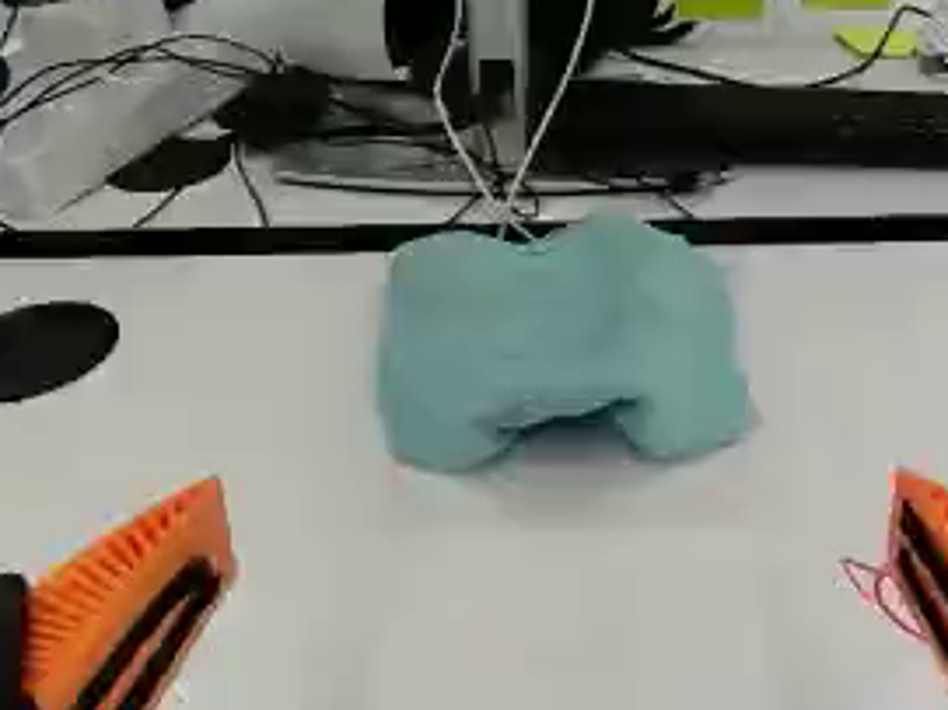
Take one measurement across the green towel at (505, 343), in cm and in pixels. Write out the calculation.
Physical span ~ 18.4 cm
Opposite edges: (383, 351), (732, 330)
Span in pixels = sqrt((732 - 383)**2 + (351 - 330)**2) = 350 px
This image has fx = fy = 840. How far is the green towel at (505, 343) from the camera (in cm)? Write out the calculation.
Depth = focal length * physical span / span in pixels = 840 * 18.4 / 350 = 44.2 cm
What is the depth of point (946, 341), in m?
0.48
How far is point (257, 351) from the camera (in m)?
0.47
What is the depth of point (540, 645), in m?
0.32
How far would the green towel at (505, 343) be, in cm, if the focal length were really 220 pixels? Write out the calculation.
Depth = focal length * physical span / span in pixels = 220 * 18.4 / 350 = 11.6 cm
